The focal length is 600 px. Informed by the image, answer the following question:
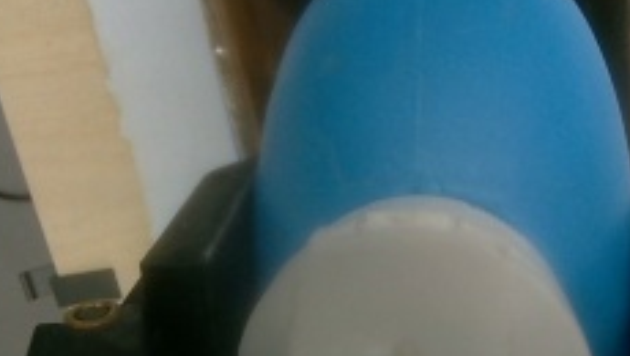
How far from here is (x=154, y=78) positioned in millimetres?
321

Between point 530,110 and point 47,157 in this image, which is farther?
point 47,157

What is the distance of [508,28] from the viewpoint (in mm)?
80

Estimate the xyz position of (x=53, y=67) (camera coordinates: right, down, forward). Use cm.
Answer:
(-14.7, -6.3, 35.0)

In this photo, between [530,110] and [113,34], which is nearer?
[530,110]

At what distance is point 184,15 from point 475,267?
0.278m

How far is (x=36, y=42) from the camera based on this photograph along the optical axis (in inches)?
13.73

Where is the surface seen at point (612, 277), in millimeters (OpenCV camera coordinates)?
(40, 14, 77)

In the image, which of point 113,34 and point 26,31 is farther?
point 26,31

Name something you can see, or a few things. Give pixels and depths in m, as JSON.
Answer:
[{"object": "blue bottle", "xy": [442, 116], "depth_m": 0.074}]

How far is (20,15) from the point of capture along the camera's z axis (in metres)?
0.347

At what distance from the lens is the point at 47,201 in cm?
37.2

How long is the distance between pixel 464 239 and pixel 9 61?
0.356 meters

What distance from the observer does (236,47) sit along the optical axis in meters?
0.144

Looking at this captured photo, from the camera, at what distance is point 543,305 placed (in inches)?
2.35

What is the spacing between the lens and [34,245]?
3.611ft

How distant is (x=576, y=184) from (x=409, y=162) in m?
0.023

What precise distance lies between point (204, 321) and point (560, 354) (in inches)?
1.62
